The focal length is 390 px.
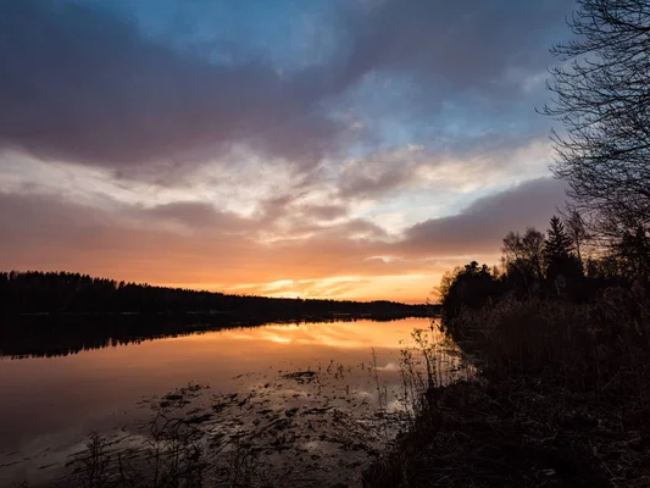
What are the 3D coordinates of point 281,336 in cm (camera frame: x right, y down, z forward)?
(-526, 1111, 4712)

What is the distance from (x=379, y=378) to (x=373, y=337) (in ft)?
84.9

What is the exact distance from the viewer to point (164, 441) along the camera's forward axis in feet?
33.4

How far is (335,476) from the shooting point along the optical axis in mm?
7844

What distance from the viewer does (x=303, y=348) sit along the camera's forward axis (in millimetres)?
33826

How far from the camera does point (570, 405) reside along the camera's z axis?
7.84m

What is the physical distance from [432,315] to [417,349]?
994 centimetres

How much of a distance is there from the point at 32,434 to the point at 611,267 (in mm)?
17339

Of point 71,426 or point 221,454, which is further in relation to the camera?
point 71,426

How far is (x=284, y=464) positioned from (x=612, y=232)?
943 centimetres

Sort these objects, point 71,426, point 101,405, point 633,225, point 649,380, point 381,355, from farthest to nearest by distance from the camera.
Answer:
point 381,355 → point 101,405 → point 71,426 → point 633,225 → point 649,380

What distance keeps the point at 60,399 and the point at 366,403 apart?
1240cm

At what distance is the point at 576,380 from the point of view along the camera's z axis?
9242 millimetres

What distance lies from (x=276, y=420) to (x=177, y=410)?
382 cm

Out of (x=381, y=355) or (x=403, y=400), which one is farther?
(x=381, y=355)

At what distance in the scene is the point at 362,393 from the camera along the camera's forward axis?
1546cm

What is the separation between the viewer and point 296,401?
14.5 meters

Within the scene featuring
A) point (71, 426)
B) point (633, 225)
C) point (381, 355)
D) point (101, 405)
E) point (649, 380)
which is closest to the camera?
point (649, 380)

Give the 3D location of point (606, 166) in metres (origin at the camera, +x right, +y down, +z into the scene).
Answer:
(5.61, -1.54, 7.63)

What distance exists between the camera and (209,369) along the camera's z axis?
22628mm

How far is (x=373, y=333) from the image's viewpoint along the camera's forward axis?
164 feet

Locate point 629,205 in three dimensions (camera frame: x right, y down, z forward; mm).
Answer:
(6336, -796, 7963)

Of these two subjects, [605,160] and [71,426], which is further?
[71,426]
